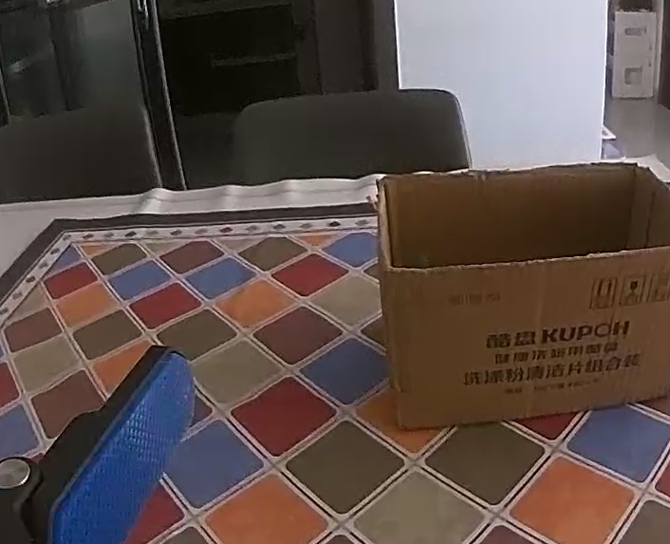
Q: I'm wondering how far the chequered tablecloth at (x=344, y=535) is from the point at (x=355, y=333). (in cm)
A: 22.3
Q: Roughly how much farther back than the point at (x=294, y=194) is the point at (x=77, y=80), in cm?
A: 89.0
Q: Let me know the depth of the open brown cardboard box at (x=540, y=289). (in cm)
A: 35.6
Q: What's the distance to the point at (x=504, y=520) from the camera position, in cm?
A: 35.6
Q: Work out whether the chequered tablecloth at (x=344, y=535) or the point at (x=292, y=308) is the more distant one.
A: point at (x=292, y=308)
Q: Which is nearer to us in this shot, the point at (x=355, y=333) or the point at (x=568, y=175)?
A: point at (x=568, y=175)
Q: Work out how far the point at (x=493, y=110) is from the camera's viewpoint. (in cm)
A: 153.8
